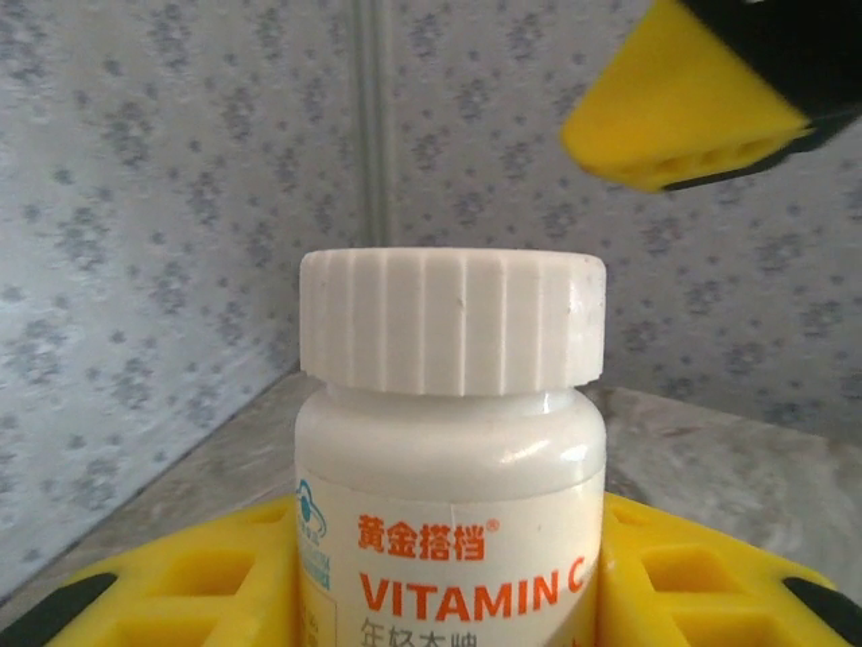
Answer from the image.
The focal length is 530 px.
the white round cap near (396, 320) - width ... 1.5 centimeters
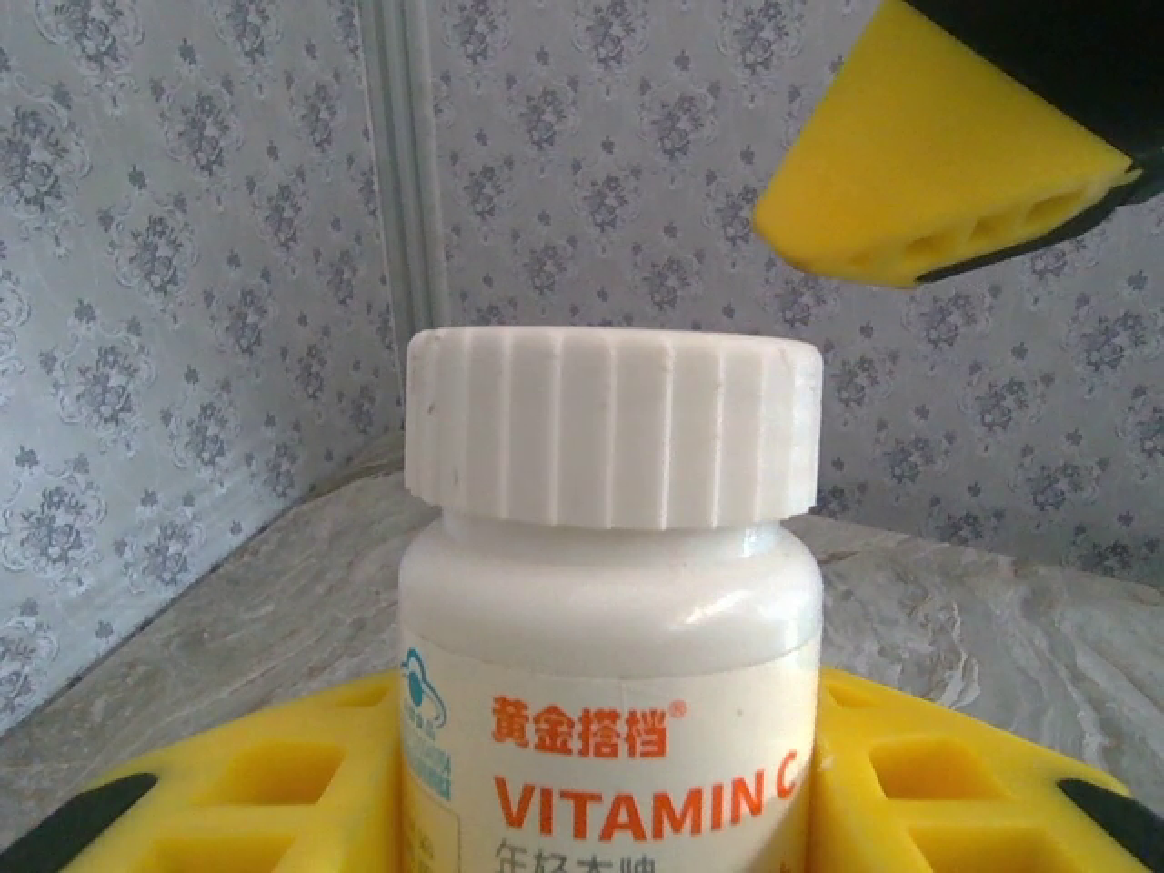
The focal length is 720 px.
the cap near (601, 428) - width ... 1.5 centimeters
